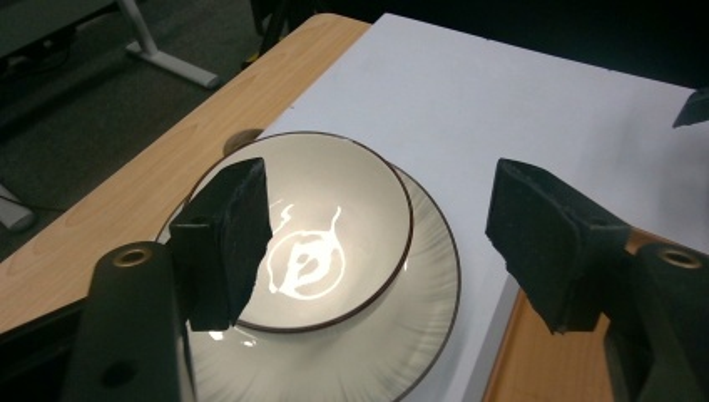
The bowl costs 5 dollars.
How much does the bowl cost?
5 dollars
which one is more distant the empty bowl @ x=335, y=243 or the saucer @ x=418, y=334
empty bowl
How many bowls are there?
one
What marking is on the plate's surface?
fine radiating lines
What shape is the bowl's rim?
round
